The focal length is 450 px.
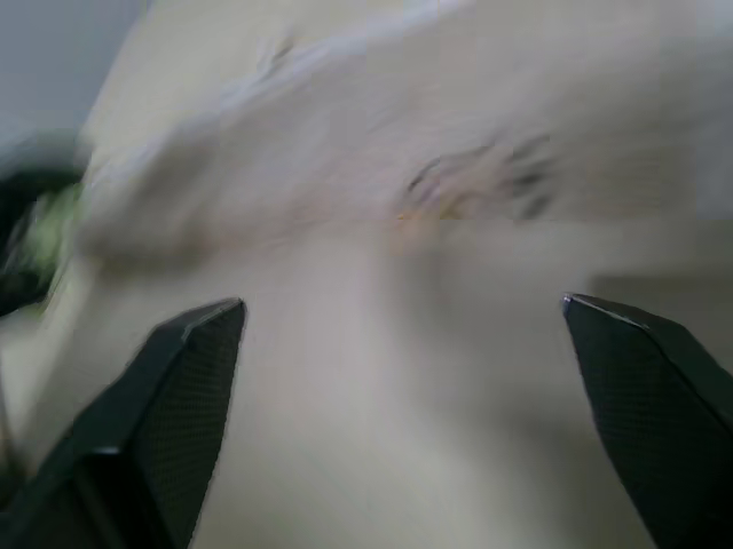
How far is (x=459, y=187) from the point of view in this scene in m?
0.141

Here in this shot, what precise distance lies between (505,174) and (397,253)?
4.2 cm

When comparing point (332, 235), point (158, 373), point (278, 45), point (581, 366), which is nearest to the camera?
point (158, 373)

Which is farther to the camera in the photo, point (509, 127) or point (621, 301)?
point (509, 127)

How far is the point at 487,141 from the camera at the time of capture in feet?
0.455

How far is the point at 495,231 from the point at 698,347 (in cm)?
6.6

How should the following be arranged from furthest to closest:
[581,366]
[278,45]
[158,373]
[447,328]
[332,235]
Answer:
[278,45], [332,235], [447,328], [581,366], [158,373]

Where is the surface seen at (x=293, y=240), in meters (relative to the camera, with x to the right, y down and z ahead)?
(-0.028, -0.014, 0.189)

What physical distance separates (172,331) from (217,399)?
0.016 metres

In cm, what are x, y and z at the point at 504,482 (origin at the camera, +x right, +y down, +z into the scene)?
(3.2, 4.7, 10.1)

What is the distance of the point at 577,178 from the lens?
0.116 m

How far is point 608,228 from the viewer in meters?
0.107

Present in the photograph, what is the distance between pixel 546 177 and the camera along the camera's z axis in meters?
0.122

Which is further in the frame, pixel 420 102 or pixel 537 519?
pixel 420 102

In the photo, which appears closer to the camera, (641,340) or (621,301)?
(641,340)

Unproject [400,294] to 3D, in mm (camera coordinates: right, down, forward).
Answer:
(13, 7, 146)

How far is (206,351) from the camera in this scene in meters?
0.079

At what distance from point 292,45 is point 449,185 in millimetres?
167

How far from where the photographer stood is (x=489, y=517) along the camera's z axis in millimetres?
101

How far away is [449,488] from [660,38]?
0.126m

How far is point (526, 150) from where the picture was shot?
12.9 cm

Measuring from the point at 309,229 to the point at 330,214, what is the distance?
0.012 metres

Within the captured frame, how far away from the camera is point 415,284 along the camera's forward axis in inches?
5.63
